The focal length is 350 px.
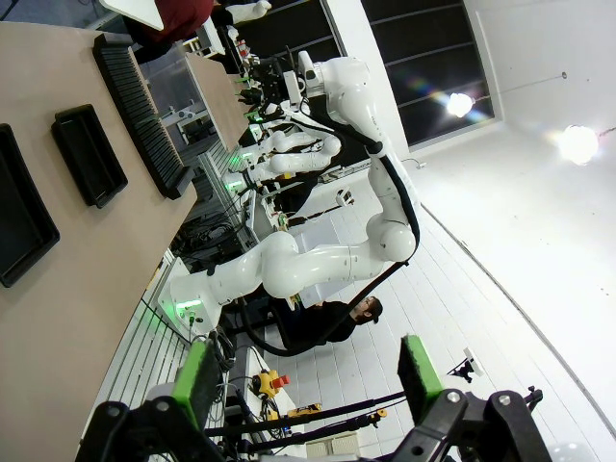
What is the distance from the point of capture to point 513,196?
3.149 meters

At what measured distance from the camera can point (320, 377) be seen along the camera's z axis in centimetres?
251.9

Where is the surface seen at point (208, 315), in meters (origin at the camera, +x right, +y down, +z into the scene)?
(-0.301, 0.239, 0.988)

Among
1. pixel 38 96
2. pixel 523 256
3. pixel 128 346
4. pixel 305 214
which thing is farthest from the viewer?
pixel 305 214

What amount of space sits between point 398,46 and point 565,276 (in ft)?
12.292

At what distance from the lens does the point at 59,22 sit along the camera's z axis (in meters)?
1.638

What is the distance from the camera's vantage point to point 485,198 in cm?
335.7

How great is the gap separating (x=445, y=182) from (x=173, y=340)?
379.4 cm

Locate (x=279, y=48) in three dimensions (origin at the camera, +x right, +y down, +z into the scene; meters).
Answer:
(-0.419, -2.630, 4.402)

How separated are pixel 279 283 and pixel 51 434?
0.673 m

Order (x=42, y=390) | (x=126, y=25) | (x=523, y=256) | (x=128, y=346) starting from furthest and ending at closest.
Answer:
1. (x=523, y=256)
2. (x=126, y=25)
3. (x=128, y=346)
4. (x=42, y=390)

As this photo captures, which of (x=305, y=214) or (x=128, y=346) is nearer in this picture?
(x=128, y=346)

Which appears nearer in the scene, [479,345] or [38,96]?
[38,96]

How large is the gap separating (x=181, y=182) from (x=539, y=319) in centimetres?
236.5

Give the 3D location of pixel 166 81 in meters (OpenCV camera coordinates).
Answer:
(-1.567, -1.682, 3.319)

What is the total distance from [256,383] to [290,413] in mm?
360

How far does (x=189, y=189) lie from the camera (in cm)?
105.9

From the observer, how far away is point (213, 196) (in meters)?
1.973

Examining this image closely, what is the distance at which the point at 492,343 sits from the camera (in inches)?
81.57

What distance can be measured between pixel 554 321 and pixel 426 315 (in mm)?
1006

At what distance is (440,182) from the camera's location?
4016 mm

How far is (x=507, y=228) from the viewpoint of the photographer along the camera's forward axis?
2845mm
